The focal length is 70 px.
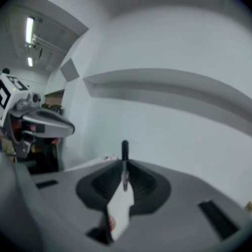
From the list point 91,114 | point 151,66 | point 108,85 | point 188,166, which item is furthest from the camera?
point 91,114

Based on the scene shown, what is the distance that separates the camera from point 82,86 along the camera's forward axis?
0.597m

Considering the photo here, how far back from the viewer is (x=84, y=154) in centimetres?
79.1

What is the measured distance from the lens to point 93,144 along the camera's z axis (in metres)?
0.710

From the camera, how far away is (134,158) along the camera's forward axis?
521 millimetres

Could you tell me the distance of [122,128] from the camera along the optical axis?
1.840 feet

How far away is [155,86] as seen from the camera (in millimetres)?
440

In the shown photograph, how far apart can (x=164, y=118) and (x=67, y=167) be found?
3.498ft

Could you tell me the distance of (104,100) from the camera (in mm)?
639

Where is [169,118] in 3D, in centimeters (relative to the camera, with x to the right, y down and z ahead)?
(26.3, -4.6, 41.6)

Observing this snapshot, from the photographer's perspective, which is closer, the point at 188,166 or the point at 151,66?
the point at 151,66

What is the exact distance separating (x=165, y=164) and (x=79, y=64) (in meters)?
1.055

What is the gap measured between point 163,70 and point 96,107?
24.45 inches

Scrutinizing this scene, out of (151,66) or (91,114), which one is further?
(91,114)

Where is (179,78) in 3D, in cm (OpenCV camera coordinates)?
(28.4, -24.9, 30.7)

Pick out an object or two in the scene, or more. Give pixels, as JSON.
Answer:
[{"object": "thin dark pen", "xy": [124, 153]}]

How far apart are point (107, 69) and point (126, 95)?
23.1 centimetres

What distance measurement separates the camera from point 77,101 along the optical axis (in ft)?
1.987
